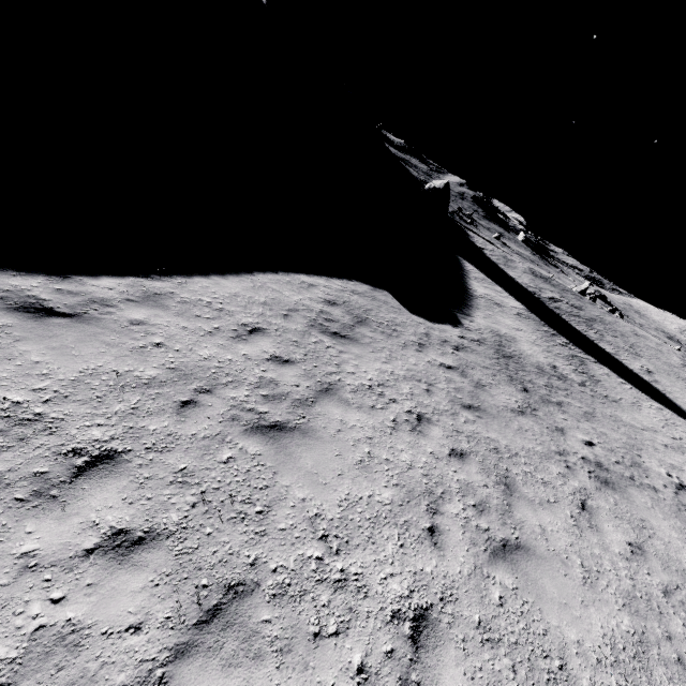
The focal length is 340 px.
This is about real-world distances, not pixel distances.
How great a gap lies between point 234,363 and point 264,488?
8.44 ft

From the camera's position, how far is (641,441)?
13.8 metres

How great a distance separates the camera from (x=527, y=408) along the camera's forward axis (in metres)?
11.0

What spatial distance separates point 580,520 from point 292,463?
6.24 meters

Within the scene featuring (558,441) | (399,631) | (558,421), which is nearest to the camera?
(399,631)

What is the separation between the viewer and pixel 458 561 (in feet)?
15.9

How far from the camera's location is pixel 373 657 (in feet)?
11.4

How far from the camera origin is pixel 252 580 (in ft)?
12.0

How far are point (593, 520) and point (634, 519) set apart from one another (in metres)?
1.77

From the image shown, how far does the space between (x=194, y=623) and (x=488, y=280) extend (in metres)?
28.9

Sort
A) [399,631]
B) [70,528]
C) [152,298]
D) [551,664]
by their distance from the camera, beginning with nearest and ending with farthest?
[70,528] < [399,631] < [551,664] < [152,298]

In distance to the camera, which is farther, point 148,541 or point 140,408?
point 140,408

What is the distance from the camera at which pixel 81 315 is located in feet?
19.0

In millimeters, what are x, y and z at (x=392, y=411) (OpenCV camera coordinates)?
(1065, 1455, 7332)

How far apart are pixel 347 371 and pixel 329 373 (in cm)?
57

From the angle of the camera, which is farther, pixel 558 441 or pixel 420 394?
pixel 558 441

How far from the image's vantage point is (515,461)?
25.9 ft

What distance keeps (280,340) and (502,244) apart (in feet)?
230

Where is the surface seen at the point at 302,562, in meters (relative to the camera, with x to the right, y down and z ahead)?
(-0.47, 2.56, 4.00)

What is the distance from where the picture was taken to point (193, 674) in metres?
2.89

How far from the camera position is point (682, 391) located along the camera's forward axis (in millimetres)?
22656

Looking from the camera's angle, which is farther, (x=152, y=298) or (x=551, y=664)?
(x=152, y=298)

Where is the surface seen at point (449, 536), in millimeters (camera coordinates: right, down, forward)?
(1602, 2906, 5152)
